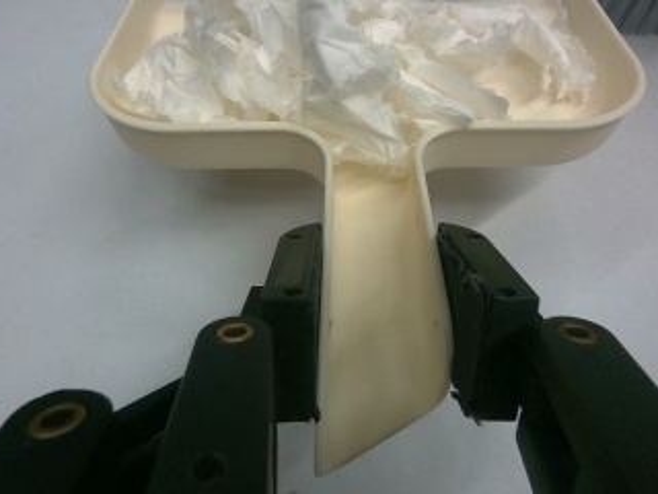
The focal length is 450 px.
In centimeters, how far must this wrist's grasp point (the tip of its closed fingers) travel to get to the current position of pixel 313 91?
5.4

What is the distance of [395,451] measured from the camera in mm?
132

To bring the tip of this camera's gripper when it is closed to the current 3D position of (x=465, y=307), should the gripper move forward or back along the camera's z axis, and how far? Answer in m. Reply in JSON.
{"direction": "back", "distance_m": 0.034}

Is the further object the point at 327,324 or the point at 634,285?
the point at 634,285

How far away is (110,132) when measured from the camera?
8.08 inches

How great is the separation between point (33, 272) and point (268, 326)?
138mm

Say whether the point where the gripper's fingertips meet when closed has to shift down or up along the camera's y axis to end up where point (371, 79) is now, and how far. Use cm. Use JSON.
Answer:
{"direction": "up", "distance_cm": 5.2}

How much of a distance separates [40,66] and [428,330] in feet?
0.821

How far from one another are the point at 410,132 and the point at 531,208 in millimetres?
87

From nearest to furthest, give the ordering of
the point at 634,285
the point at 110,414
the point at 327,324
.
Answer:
the point at 110,414 < the point at 327,324 < the point at 634,285

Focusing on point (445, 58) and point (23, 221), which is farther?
point (23, 221)

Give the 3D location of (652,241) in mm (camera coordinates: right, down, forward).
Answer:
(127, -2, 172)

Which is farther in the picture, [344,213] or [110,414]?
[344,213]

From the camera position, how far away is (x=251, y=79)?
13.4cm

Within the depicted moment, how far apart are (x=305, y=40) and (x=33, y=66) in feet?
0.610

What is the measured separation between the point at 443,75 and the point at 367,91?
0.077 ft

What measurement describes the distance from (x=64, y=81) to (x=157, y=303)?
0.475 feet

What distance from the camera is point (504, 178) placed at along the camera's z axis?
18.9 cm

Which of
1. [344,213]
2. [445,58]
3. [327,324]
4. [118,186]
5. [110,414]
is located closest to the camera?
[110,414]

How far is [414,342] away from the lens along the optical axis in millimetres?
93

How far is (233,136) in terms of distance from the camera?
11.5 centimetres

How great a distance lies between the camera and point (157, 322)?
15.5 centimetres

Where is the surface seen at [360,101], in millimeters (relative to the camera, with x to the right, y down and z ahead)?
(9, -39, 120)

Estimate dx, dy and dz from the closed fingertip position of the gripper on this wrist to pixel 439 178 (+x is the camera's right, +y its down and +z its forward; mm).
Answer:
(35, -36, 77)

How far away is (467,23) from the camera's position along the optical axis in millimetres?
147

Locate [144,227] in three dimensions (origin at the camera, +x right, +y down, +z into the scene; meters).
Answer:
(-0.073, -0.008, 0.177)

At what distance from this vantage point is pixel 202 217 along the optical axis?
17.9cm
